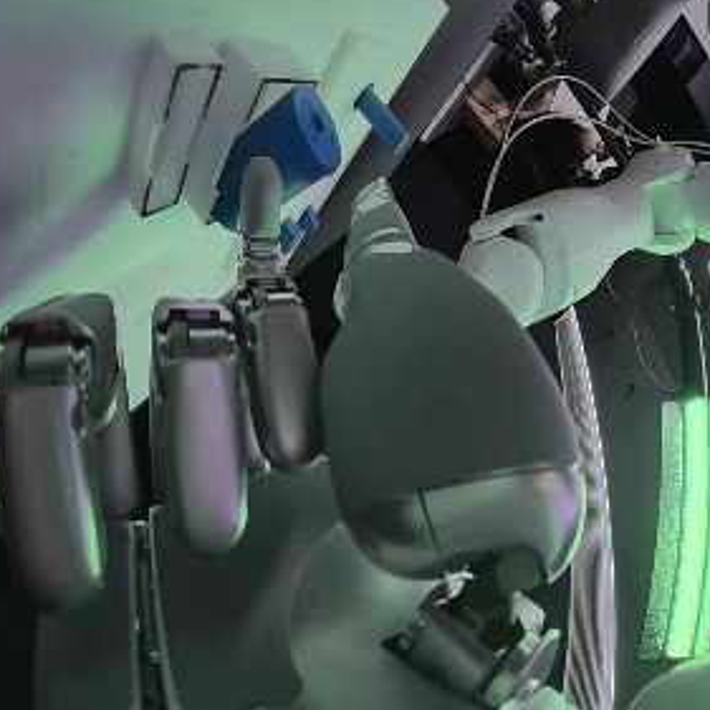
Operator: Could you check which is nearer to the camera, the spot at (147, 64) or the spot at (294, 236)?
Robot: the spot at (147, 64)
Operator: How much distance separates the camera from the spot at (554, 279) in cm?
Robot: 34.5 cm
Operator: Distance between the spot at (97, 198) and the spot at (312, 150) please
In cm, please.
Robot: 8.2 cm
Operator: Camera-wise, the spot at (312, 150) or the spot at (569, 289), which is closer?
Robot: the spot at (312, 150)
Operator: Tell me how far into the scene the spot at (97, 198) sits, measured from the camera. In cm, please.
Robot: 9.3 cm
Operator: Not the pixel distance, the real one: how far is the spot at (569, 289) from the spot at (294, 236) in cm?
Robot: 31.2 cm
Operator: How far do you reckon the spot at (147, 64) is from the spot at (554, 279) in cm?
Robot: 39.7 cm
